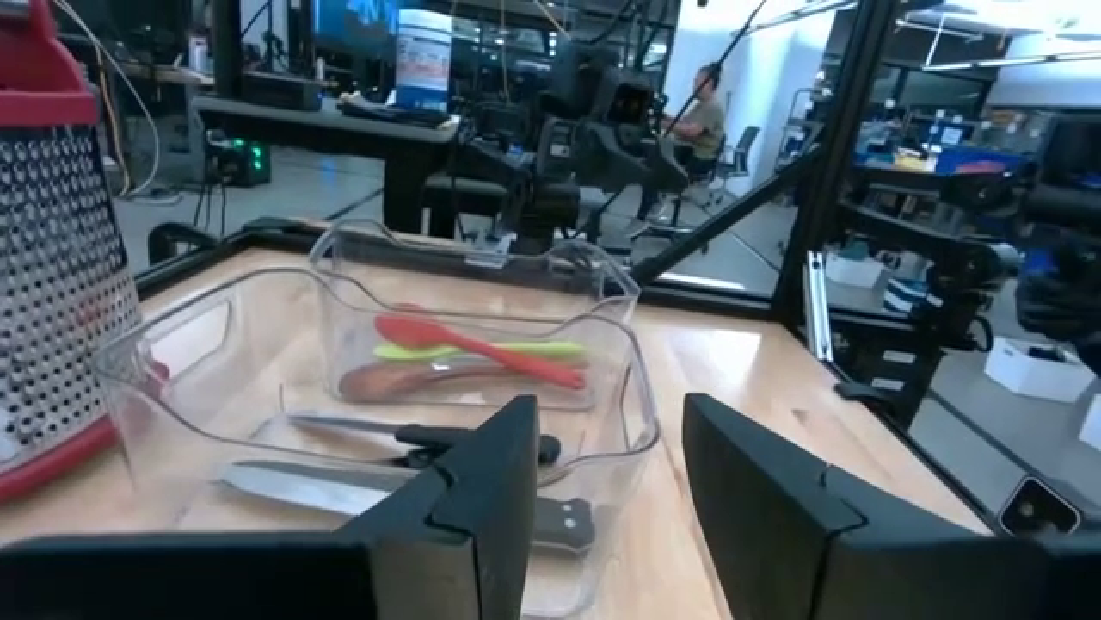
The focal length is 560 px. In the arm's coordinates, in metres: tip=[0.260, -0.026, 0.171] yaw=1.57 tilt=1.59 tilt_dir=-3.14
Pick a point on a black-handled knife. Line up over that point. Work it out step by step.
Black-handled knife: pixel (434, 438)
Spot straight below the gripper: below the picture
Gap right in the picture: about -0.067 m
Gap up in the picture: about 0.214 m
Picture right, in the arm's axes = (cos(yaw), sin(yaw)) = (cos(1.57), sin(1.57)) = (0.001, 1.000)
Picture up, in the arm's axes = (-sin(yaw), cos(yaw)) = (-1.000, 0.001)
Move = gap right * picture right + gap up * picture up = -0.067 * (0.001, 1.000) + 0.214 * (-1.000, 0.001) = (-0.214, -0.067) m
Goal = tip + move = (0.260, -0.026) + (-0.214, -0.067) = (0.046, -0.093) m
Length of the move = sqrt((-0.214)^2 + (-0.067)^2) = 0.224 m
Lined up already (within 0.02 m)? 0.224 >= 0.02, so no
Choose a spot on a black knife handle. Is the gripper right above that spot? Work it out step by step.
Black knife handle: pixel (563, 533)
Spot straight below the gripper: below the picture
Gap right in the picture: about 0.018 m
Gap up in the picture: about 0.153 m
Picture right, in the arm's axes = (cos(yaw), sin(yaw)) = (cos(1.57), sin(1.57)) = (0.001, 1.000)
Picture up, in the arm's axes = (-sin(yaw), cos(yaw)) = (-1.000, 0.001)
Move = gap right * picture right + gap up * picture up = 0.018 * (0.001, 1.000) + 0.153 * (-1.000, 0.001) = (-0.153, 0.018) m
Goal = tip + move = (0.260, -0.026) + (-0.153, 0.018) = (0.107, -0.008) m
Length of the move = sqrt((-0.153)^2 + 0.018^2) = 0.154 m
Lined up (within 0.02 m)? 0.154 >= 0.02, so no
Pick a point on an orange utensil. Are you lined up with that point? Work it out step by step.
Orange utensil: pixel (415, 333)
Spot straight below the gripper: below the picture
Gap right in the picture: about -0.113 m
Gap up in the picture: about 0.355 m
Picture right, in the arm's axes = (cos(yaw), sin(yaw)) = (cos(1.57), sin(1.57)) = (0.001, 1.000)
Picture up, in the arm's axes = (-sin(yaw), cos(yaw)) = (-1.000, 0.001)
Move = gap right * picture right + gap up * picture up = -0.113 * (0.001, 1.000) + 0.355 * (-1.000, 0.001) = (-0.355, -0.113) m
Goal = tip + move = (0.260, -0.026) + (-0.355, -0.113) = (-0.095, -0.139) m
Length of the move = sqrt((-0.355)^2 + (-0.113)^2) = 0.373 m
Lined up (within 0.02 m)? 0.373 >= 0.02, so no
